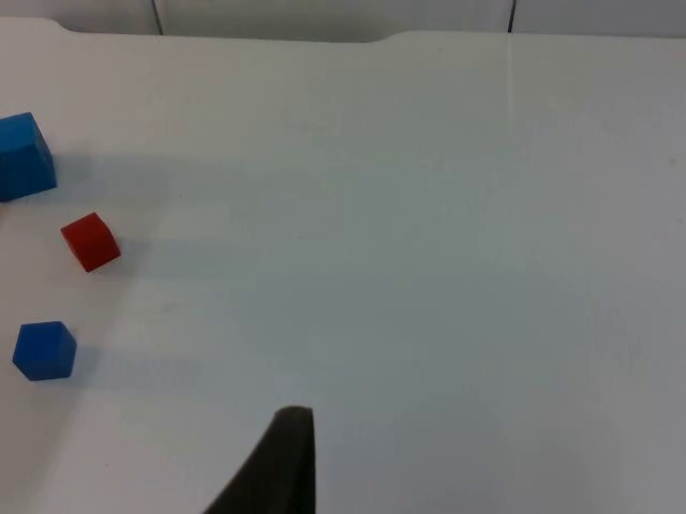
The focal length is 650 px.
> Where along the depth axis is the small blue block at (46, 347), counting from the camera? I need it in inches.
17.3 in.
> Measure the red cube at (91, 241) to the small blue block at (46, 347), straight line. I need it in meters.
0.098 m.
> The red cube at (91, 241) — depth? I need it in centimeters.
50.3 cm.
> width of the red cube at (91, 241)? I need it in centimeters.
3.1 cm.
